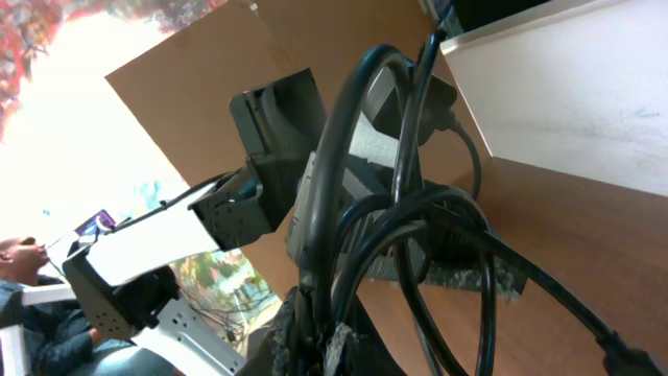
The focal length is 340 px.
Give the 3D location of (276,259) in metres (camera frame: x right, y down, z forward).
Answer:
(-0.172, 0.227, 1.055)

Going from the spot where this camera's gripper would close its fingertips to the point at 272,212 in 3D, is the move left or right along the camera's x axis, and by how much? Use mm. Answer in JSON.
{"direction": "left", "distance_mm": 50}

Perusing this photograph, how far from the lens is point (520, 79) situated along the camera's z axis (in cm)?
77.7

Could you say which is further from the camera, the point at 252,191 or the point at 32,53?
the point at 32,53

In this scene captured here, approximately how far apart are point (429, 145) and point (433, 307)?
0.53 m

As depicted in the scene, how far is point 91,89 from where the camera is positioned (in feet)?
7.70

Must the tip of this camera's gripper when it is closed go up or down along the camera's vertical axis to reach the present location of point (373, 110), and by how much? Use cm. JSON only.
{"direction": "up", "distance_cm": 8.2}

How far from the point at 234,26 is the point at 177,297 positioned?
0.69 meters

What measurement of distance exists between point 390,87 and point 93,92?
2.80m

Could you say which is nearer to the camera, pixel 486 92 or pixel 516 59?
pixel 516 59

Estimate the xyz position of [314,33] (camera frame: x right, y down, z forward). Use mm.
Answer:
(-45, -411, 913)

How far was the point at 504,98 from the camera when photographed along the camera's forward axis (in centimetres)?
86.7

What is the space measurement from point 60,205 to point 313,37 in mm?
2492

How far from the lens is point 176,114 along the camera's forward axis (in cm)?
89.2

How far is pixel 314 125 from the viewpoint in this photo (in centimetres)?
26.7

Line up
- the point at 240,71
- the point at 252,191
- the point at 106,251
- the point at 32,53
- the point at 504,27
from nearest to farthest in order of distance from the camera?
1. the point at 252,191
2. the point at 106,251
3. the point at 504,27
4. the point at 240,71
5. the point at 32,53

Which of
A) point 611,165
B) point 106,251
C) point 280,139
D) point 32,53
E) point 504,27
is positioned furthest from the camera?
point 32,53

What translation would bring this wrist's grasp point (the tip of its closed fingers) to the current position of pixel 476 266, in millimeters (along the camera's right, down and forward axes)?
(81, 10, 94)

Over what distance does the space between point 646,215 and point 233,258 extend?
2.58 m

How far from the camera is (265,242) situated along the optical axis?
1038 millimetres

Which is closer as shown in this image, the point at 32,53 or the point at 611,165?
the point at 611,165

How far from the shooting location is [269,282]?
3.509ft

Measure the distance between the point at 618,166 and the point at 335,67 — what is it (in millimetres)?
688

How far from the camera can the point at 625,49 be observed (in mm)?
529

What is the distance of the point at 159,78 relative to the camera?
0.87m

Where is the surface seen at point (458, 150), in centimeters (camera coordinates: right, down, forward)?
(40.3, -11.2, 107.2)

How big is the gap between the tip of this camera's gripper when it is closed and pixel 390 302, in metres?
0.73
